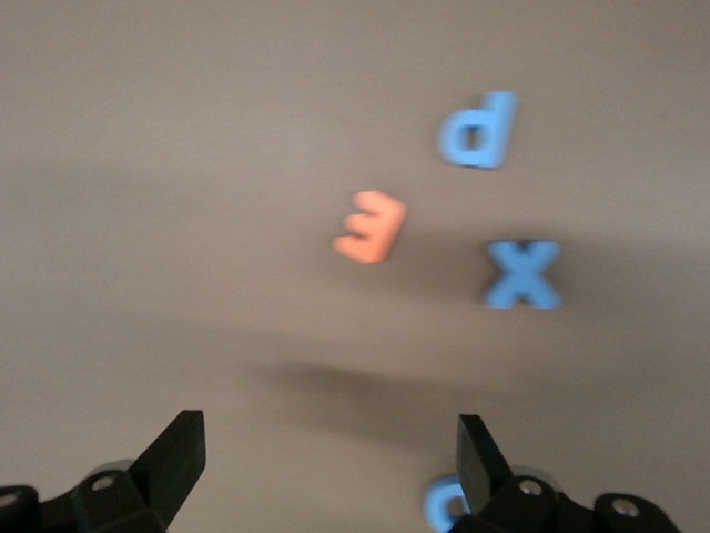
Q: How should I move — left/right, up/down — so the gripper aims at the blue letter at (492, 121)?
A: Right: 70 millimetres, up: 126 millimetres
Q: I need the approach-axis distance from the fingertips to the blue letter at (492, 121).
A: 37 millimetres
